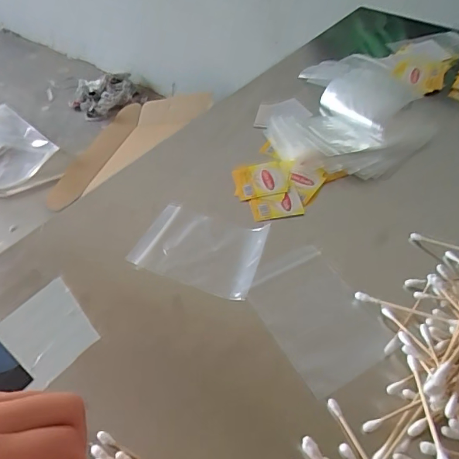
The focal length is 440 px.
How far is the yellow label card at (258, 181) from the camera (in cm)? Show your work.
Opposite edges: (234, 184), (290, 174)
Actual size ≈ 5.2 cm
Size in the image = sqrt((290 - 234)^2 + (184 - 174)^2) = 57 px
Depth = focal length * actual size / size in the image = 440 * 5.2 / 57 = 40.1 cm
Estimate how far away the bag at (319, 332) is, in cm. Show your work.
Opposite edges: (279, 258), (360, 375)
Actual size ≈ 9.7 cm
Size in the image = sqrt((360 - 279)^2 + (375 - 258)^2) = 142 px
Depth = focal length * actual size / size in the image = 440 * 9.7 / 142 = 30.1 cm
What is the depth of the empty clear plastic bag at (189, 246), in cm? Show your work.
Opposite edges: (145, 231), (257, 269)
Actual size ≈ 9.2 cm
Size in the image = sqrt((257 - 145)^2 + (269 - 231)^2) = 118 px
Depth = focal length * actual size / size in the image = 440 * 9.2 / 118 = 34.3 cm
